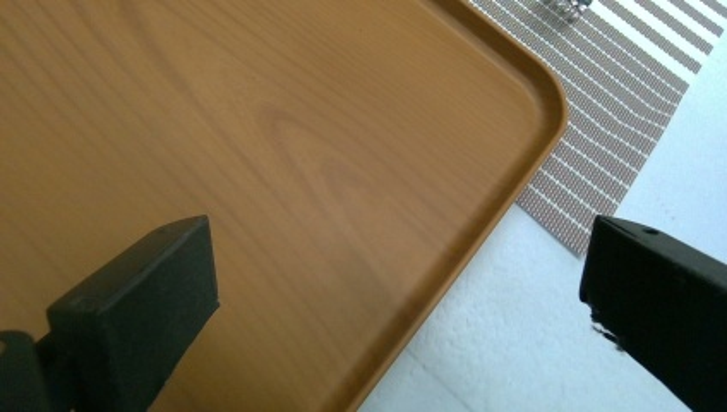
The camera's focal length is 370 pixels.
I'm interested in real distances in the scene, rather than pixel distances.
What's the length of the vector from the point at column 199, row 205 to the point at column 436, row 387? Tell me briefly.
=> ~4.8 inches
How far does the point at column 690, row 342 lie from the point of view of this shot? Answer in a sentence.
=> It's about 2.6 inches away.
Which one is deeper in the image, the point at column 199, row 205 or the point at column 714, row 201? Answer in a sentence.
=> That would be the point at column 714, row 201.
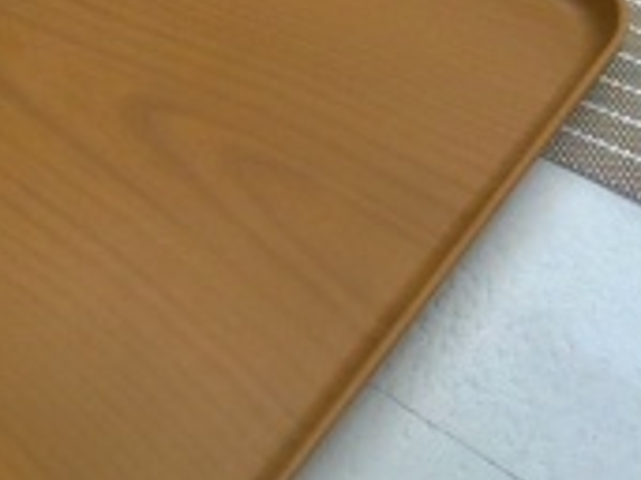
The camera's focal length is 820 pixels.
What's the length of the vector from the point at column 298, row 418 to the point at column 384, row 118? Tell me briefly.
=> ~3.9 inches
How far does the point at column 519, row 271 lie from the point of view of this shot? Answer in a sentence.
=> It's about 8.7 inches away.
Which one is deeper in the image, the point at column 298, row 418 or the point at column 384, row 118? Answer in a sentence.
=> That would be the point at column 384, row 118.
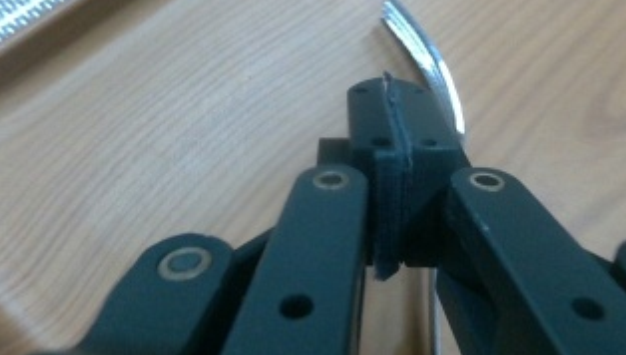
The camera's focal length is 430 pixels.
What's the length of the vector from the point at column 427, row 24 to the point at column 461, row 126? Tell me briefly.
=> ~1.3 inches
How far does the point at column 214, row 210 lie from the point of view of this shot? Answer in a sentence.
=> It's about 4.7 inches away.
